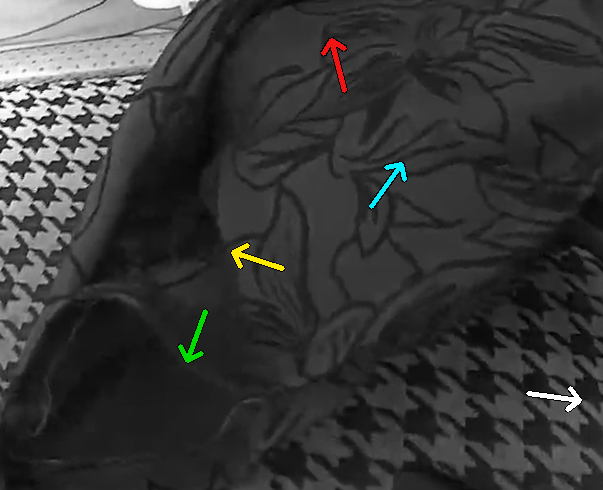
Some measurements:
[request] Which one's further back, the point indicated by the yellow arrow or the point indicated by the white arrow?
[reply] point indicated by the white arrow
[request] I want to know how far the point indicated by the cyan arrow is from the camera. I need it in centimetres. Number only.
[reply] 20.1
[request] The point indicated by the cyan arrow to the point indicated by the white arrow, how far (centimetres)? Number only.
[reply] 13.4
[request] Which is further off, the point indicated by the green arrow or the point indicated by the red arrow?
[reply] point indicated by the red arrow
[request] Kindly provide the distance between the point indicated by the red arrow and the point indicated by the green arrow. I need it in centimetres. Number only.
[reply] 12.6
